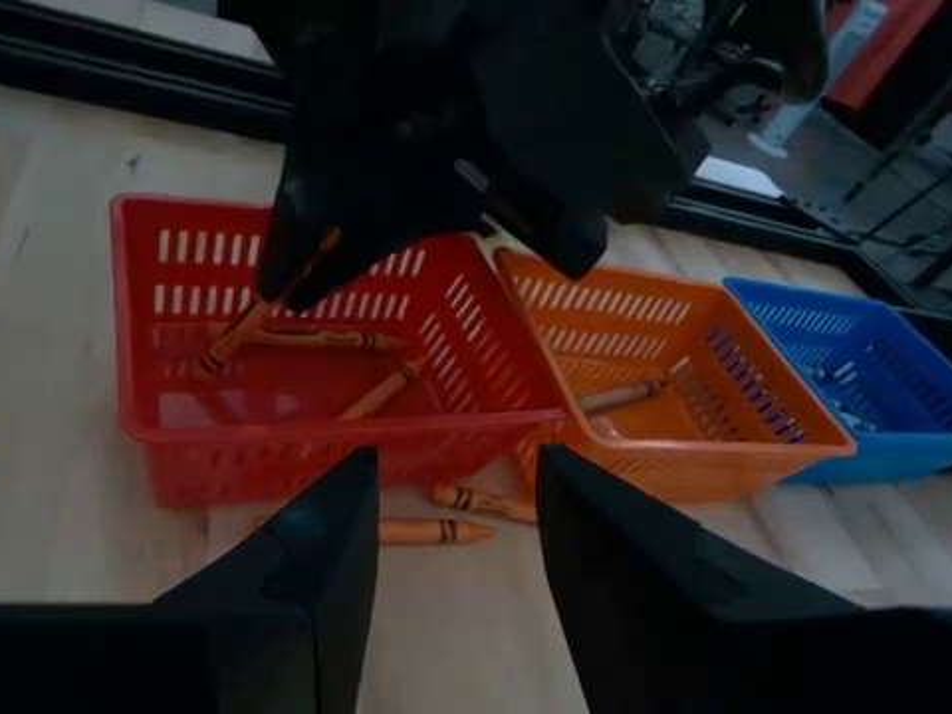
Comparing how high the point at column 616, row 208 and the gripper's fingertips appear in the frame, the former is higher.
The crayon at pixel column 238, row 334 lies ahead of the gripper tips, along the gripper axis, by 0.15 meters.
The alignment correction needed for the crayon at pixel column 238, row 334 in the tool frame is 0.07 meters left and 0.03 meters down.
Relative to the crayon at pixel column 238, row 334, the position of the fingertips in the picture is lower.
